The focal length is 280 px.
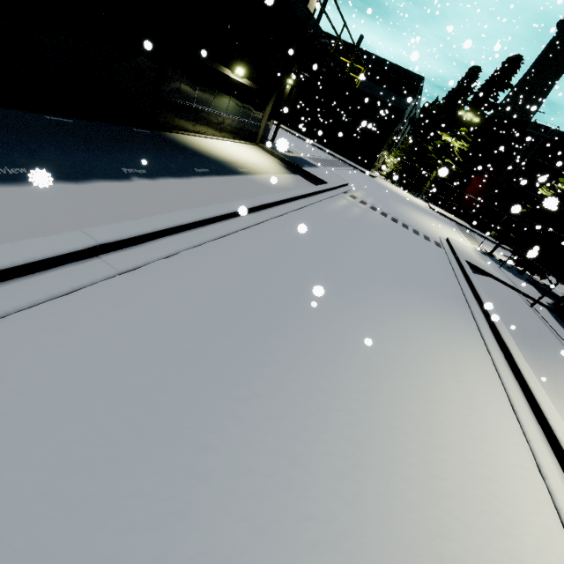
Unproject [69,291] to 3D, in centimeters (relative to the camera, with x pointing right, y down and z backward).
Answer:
(-244, 11, -323)

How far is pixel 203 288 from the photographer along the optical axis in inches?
170

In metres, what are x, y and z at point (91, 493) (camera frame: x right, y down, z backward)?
(-1.36, 1.51, -2.01)

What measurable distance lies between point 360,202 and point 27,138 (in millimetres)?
14985

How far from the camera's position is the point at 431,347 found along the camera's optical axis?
589 cm

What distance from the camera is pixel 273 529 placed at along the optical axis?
2.29 metres

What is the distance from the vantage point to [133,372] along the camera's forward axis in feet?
9.34

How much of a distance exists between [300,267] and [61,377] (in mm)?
4640

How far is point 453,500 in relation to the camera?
320 cm

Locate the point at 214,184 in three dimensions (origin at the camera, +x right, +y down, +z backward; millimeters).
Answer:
(-2116, -3057, -8852)

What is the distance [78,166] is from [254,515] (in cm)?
668

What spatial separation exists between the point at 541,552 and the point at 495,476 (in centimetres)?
76

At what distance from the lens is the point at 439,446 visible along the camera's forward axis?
3775mm

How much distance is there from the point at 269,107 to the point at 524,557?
59.9 feet

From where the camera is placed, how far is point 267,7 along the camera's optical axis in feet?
35.3

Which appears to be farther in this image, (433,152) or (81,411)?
(433,152)

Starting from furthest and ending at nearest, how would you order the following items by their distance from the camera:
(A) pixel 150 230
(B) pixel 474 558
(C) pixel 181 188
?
(C) pixel 181 188, (A) pixel 150 230, (B) pixel 474 558

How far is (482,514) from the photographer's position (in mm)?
3215

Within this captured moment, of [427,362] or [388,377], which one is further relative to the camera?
[427,362]

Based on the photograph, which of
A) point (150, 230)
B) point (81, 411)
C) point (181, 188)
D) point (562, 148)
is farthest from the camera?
point (562, 148)

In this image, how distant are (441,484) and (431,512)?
0.46 meters

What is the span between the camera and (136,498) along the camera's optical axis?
2090mm
